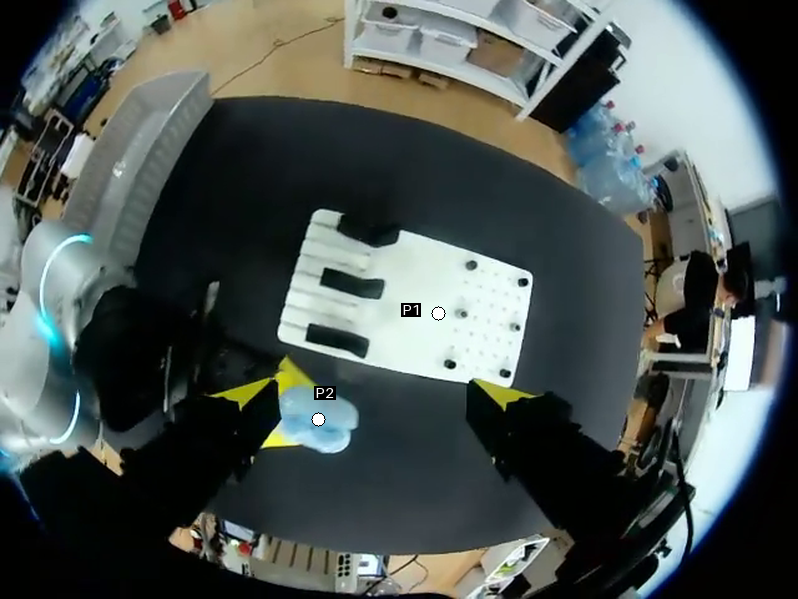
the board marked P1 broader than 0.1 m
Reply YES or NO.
YES

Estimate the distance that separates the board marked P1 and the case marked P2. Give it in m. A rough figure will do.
approx. 0.20 m

